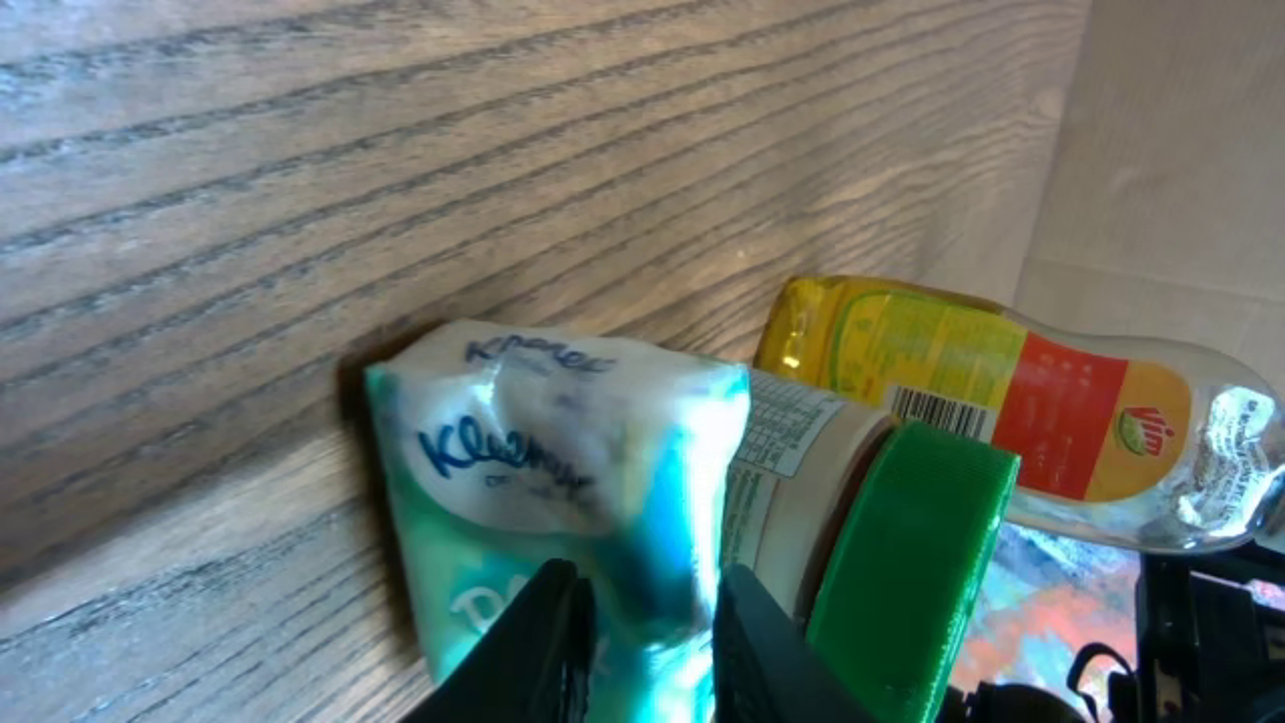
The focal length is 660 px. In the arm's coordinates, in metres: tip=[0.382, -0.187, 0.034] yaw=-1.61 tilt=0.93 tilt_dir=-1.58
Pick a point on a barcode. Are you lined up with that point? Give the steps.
Barcode: pixel (912, 400)
Where the gripper would land, going straight down: (637, 593)
Offset right in the picture: about 0.131 m
Offset up in the picture: about -0.022 m (as if seen from straight overhead; perspective puts the point's pixel above the landing spot)
Picture right, in the arm's axes = (cos(yaw), sin(yaw)) = (cos(-1.61), sin(-1.61)) = (-0.039, -0.999)
Picture up, in the arm's axes = (-sin(yaw), cos(yaw)) = (0.999, -0.039)
Move = offset right * picture right + offset up * picture up = 0.131 * (-0.039, -0.999) + (-0.022) * (0.999, -0.039) = (-0.027, -0.130) m
Target = tip + move = (0.382, -0.187) + (-0.027, -0.130) = (0.355, -0.317) m
Length of the move = sqrt((-0.027)^2 + (-0.130)^2) = 0.133 m
Lined up (within 0.02 m)? 0.133 >= 0.02, so no
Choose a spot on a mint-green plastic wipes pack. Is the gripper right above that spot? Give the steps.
Mint-green plastic wipes pack: pixel (559, 434)
Where the gripper would land, going straight down: (637, 593)
Offset right in the picture: about -0.004 m
Offset up in the picture: about 0.025 m
Picture right, in the arm's axes = (cos(yaw), sin(yaw)) = (cos(-1.61), sin(-1.61)) = (-0.039, -0.999)
Picture up, in the arm's axes = (-sin(yaw), cos(yaw)) = (0.999, -0.039)
Move = offset right * picture right + offset up * picture up = -0.004 * (-0.039, -0.999) + 0.025 * (0.999, -0.039) = (0.025, 0.003) m
Target = tip + move = (0.382, -0.187) + (0.025, 0.003) = (0.407, -0.184) m
Length of the move = sqrt(0.025^2 + 0.003^2) = 0.025 m
Lined up (within 0.02 m)? 0.025 >= 0.02, so no
